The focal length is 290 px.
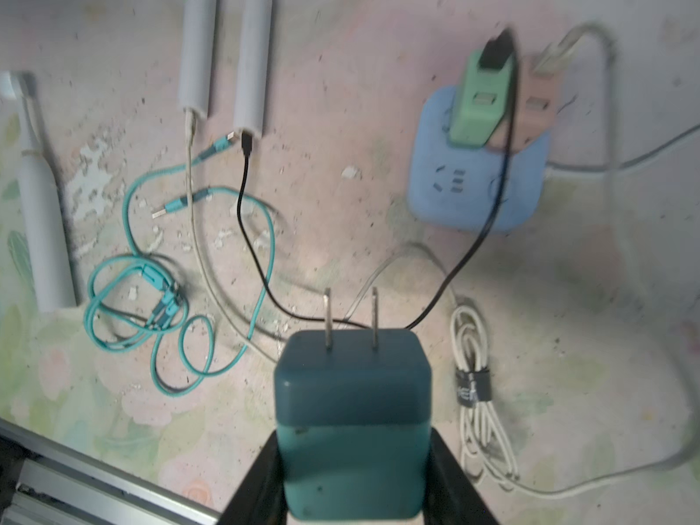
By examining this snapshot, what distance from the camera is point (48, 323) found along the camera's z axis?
276 mm

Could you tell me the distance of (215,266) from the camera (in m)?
0.267

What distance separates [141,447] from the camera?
10.28 inches

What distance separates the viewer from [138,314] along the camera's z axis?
27.0 cm

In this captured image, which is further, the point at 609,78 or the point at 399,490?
the point at 609,78

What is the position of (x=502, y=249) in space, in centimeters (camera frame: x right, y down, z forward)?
(12.8, -1.0, 24.9)

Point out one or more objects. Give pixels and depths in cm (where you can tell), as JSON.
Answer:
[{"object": "green adapter", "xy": [476, 105], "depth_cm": 18.5}, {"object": "black strap", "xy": [471, 386], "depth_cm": 22.7}, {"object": "dark teal wall adapter", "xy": [353, 391], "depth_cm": 7.2}, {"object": "cream cable", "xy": [193, 200]}, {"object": "teal cable", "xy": [160, 295]}, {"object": "pink adapter", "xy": [542, 91], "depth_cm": 18.0}]

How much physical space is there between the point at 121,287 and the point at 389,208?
0.257 meters

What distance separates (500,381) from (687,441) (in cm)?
14.6

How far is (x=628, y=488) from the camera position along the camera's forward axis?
8.97 inches

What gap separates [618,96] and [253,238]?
329mm

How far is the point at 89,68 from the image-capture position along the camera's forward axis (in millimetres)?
291

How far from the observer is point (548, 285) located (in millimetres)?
244

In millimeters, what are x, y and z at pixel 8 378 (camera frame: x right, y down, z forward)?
(-325, 103, 275)

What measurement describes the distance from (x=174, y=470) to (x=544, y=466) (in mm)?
315

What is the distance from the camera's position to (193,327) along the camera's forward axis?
264 mm

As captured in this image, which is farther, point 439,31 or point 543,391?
point 439,31

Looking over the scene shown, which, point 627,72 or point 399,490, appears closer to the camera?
point 399,490
